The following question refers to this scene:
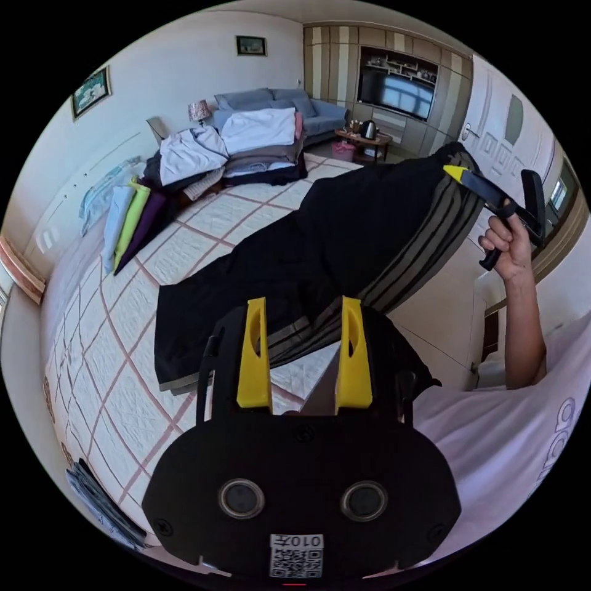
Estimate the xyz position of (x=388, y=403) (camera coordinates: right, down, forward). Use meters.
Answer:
(0.038, 0.042, 0.058)

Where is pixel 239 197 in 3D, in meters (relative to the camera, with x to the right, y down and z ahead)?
(-0.240, -0.432, 0.616)

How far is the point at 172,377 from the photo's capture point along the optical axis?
30.5 cm

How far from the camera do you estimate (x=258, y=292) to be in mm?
376

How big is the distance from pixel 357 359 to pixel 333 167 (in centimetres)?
95.7

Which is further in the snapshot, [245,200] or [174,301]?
[245,200]

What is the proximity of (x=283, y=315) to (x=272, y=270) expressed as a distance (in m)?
0.11

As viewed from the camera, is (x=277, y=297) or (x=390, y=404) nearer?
(x=390, y=404)

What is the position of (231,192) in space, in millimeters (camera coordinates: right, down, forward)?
(-291, -483, 642)

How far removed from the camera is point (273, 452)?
0.134 ft

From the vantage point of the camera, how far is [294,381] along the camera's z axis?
33.0cm

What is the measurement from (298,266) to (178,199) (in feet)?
2.05

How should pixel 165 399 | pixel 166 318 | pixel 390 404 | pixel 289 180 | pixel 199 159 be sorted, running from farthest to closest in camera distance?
pixel 289 180
pixel 199 159
pixel 166 318
pixel 165 399
pixel 390 404

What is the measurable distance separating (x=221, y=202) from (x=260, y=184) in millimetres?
191

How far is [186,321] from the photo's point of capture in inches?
14.25

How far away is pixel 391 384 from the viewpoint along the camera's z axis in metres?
0.07

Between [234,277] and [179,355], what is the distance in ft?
0.73

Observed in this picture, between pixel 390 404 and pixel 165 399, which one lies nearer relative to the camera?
pixel 390 404

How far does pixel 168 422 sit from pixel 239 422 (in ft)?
1.40

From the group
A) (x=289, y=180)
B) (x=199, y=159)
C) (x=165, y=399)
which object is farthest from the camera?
(x=289, y=180)

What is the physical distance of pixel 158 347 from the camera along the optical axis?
0.33 m

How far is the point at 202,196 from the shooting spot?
62.5 centimetres

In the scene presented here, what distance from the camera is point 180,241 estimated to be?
51.7 cm
